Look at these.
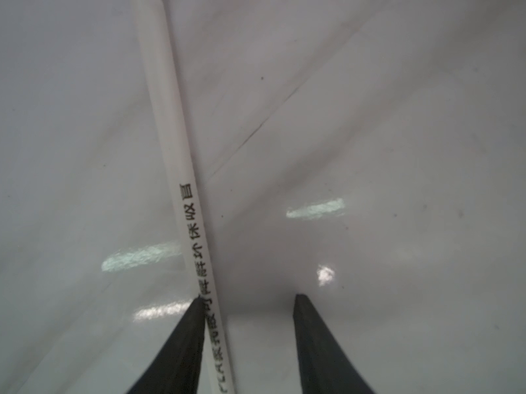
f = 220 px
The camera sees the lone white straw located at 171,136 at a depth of 8.3cm.
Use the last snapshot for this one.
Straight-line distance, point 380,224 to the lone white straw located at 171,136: 8.9cm.
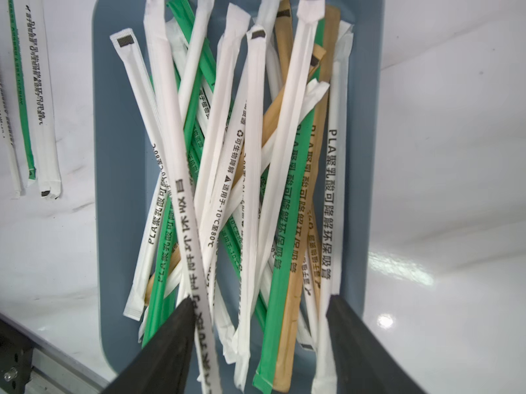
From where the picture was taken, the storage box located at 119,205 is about 17.1cm away.
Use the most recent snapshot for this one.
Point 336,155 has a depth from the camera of 14.0cm.
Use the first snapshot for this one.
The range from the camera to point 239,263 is 9.4cm.
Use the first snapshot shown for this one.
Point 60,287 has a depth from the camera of 9.3cm.
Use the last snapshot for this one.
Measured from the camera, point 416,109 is 13.9cm away.
